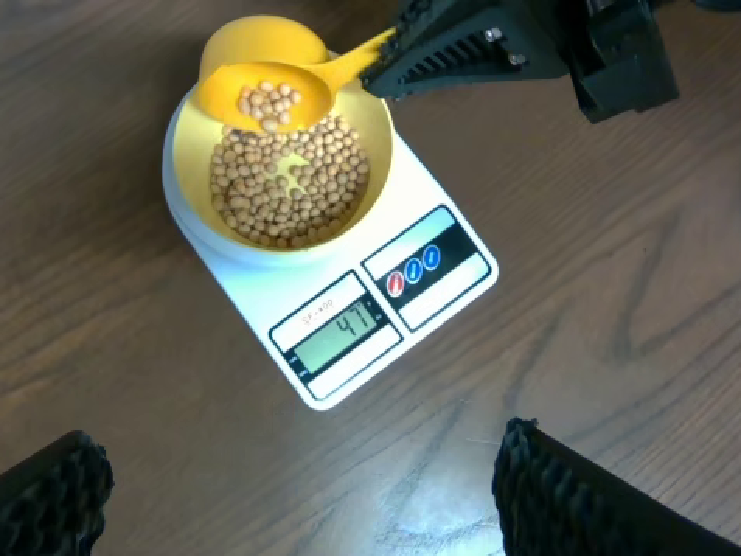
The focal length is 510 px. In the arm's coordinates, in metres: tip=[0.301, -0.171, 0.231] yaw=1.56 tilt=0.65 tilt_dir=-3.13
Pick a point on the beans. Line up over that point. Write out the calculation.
Beans: at (299, 187)
Spot straight below the gripper: (306, 405)
Offset right in the image ≈ -0.005 m
Offset up in the image ≈ 0.127 m
Image right, in the arm's axes = (cos(yaw), sin(yaw)) = (cos(1.56), sin(1.56)) = (0.011, 1.000)
Image up, in the arm's axes = (-sin(yaw), cos(yaw)) = (-1.000, 0.011)
Move = offset right × image right + offset up × image up = -0.005 × (0.011, 1.000) + 0.127 × (-1.000, 0.011) = (-0.127, -0.004) m
Target = tip + move = (0.301, -0.171) + (-0.127, -0.004) = (0.174, -0.175) m
Distance to move = √((-0.127)² + (-0.004)²) = 0.127 m
Already lined up (within 0.02 m)? 0.127 ≥ 0.02, so no
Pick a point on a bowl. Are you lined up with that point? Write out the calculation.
Bowl: at (379, 162)
Spot straight below the gripper: (306, 405)
Offset right in the image ≈ 0.041 m
Offset up in the image ≈ 0.134 m
Image right, in the arm's axes = (cos(yaw), sin(yaw)) = (cos(1.56), sin(1.56)) = (0.011, 1.000)
Image up, in the arm's axes = (-sin(yaw), cos(yaw)) = (-1.000, 0.011)
Move = offset right × image right + offset up × image up = 0.041 × (0.011, 1.000) + 0.134 × (-1.000, 0.011) = (-0.134, 0.042) m
Target = tip + move = (0.301, -0.171) + (-0.134, 0.042) = (0.167, -0.129) m
Distance to move = √((-0.134)² + 0.042²) = 0.140 m
Lined up (within 0.02 m)? 0.140 ≥ 0.02, so no
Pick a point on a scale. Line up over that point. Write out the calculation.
Scale: at (462, 295)
Spot straight below the gripper: (306, 405)
Offset right in the image ≈ 0.098 m
Offset up in the image ≈ 0.068 m
Image right, in the arm's axes = (cos(yaw), sin(yaw)) = (cos(1.56), sin(1.56)) = (0.011, 1.000)
Image up, in the arm's axes = (-sin(yaw), cos(yaw)) = (-1.000, 0.011)
Move = offset right × image right + offset up × image up = 0.098 × (0.011, 1.000) + 0.068 × (-1.000, 0.011) = (-0.067, 0.099) m
Target = tip + move = (0.301, -0.171) + (-0.067, 0.099) = (0.234, -0.072) m
Distance to move = √((-0.067)² + 0.099²) = 0.120 m
Already lined up (within 0.02 m)? 0.120 ≥ 0.02, so no
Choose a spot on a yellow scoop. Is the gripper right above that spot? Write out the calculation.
Yellow scoop: at (269, 97)
Spot straight below the gripper: (306, 405)
Offset right in the image ≈ -0.018 m
Offset up in the image ≈ 0.144 m
Image right, in the arm's axes = (cos(yaw), sin(yaw)) = (cos(1.56), sin(1.56)) = (0.011, 1.000)
Image up, in the arm's axes = (-sin(yaw), cos(yaw)) = (-1.000, 0.011)
Move = offset right × image right + offset up × image up = -0.018 × (0.011, 1.000) + 0.144 × (-1.000, 0.011) = (-0.144, -0.016) m
Target = tip + move = (0.301, -0.171) + (-0.144, -0.016) = (0.157, -0.187) m
Distance to move = √((-0.144)² + (-0.016)²) = 0.145 m
Lined up (within 0.02 m)? 0.145 ≥ 0.02, so no
